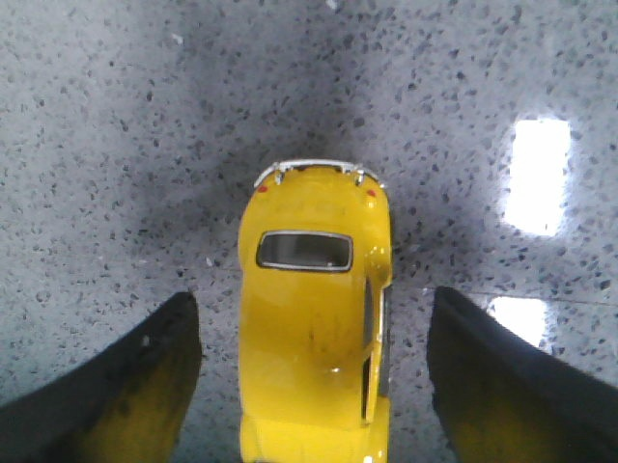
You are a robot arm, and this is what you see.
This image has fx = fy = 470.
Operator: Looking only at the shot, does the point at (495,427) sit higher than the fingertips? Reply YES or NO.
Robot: NO.
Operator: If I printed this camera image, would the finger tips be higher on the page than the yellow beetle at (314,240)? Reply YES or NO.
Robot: NO.
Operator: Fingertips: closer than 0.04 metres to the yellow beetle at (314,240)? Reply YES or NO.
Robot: YES.
